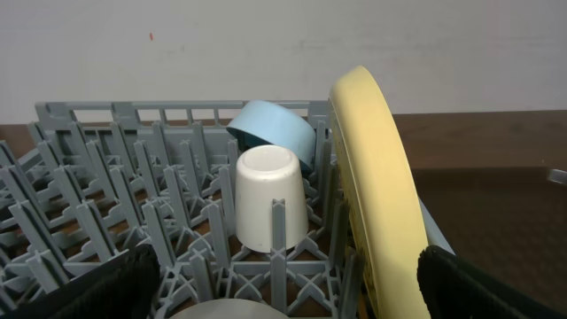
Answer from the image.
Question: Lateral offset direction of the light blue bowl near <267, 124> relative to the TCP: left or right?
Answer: That's left.

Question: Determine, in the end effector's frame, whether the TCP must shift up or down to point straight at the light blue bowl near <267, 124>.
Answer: It's down in the gripper's frame.

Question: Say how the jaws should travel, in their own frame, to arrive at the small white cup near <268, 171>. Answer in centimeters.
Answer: The gripper should go 1.4cm to the left, 4.4cm down and 14.4cm forward.

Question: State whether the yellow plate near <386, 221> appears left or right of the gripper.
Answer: Right, that's it.

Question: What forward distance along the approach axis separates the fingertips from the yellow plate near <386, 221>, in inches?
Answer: 1.2in more.

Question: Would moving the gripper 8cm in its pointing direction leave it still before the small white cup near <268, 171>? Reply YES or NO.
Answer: YES

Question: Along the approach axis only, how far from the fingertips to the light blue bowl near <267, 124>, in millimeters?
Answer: About 233mm.

